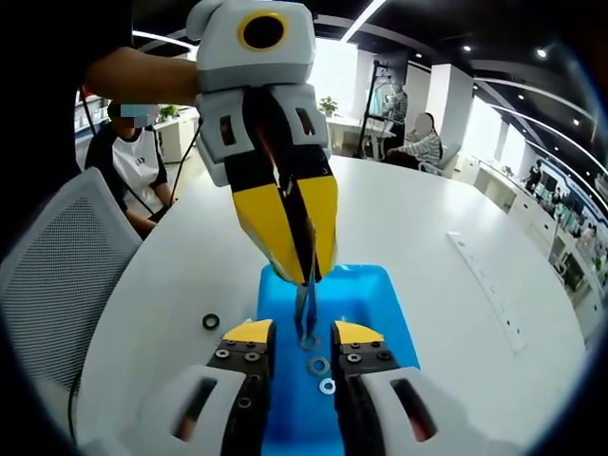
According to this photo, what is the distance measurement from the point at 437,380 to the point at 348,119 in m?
3.108

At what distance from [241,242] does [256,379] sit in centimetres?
23.5

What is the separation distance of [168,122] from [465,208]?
3739mm

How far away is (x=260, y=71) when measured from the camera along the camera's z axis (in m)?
0.093

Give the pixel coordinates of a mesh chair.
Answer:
(57, 275)

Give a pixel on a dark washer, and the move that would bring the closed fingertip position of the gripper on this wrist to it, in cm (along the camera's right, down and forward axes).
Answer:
(211, 322), offset (-10.0, 3.1, 5.0)

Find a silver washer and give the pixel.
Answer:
(311, 340)

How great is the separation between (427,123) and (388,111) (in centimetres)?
51.0

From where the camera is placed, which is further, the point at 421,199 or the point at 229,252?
the point at 421,199

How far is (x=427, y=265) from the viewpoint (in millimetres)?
274

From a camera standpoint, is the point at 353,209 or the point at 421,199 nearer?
the point at 353,209

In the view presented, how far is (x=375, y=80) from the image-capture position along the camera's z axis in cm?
138.8

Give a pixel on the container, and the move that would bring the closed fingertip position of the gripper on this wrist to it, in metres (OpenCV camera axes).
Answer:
(380,290), offset (0.071, -0.004, 0.059)

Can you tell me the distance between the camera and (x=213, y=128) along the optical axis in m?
0.091

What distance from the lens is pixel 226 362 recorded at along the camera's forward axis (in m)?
0.065

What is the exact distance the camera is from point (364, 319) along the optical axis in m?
0.193

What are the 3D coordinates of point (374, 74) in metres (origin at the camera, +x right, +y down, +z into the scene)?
(0.631, -1.438, 1.328)

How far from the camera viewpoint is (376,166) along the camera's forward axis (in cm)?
65.1

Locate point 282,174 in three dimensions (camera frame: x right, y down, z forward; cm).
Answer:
(-1.2, -3.1, 10.2)

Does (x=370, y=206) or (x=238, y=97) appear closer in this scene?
(x=238, y=97)

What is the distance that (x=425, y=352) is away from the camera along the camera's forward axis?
161mm
